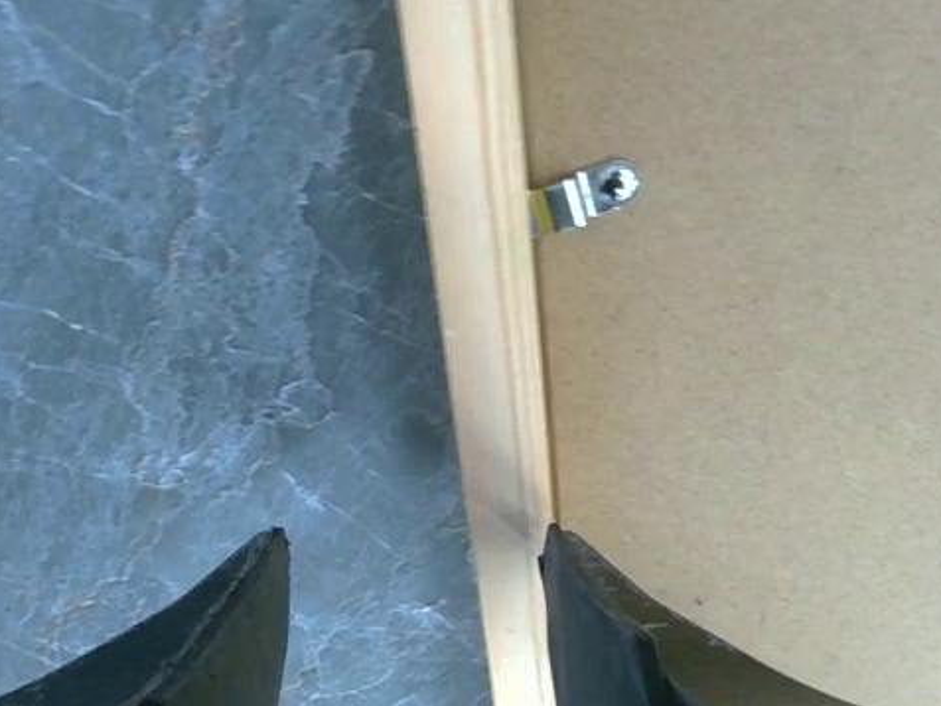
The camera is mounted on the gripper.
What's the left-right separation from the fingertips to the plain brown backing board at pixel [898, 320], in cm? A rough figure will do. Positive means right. 8
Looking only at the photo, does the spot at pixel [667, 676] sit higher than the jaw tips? no
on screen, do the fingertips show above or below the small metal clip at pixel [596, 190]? below
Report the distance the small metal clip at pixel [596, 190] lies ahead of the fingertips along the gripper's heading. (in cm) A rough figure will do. 4
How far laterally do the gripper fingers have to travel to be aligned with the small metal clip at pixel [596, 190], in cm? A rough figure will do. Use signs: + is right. 3
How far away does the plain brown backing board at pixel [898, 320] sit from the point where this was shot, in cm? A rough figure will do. 14
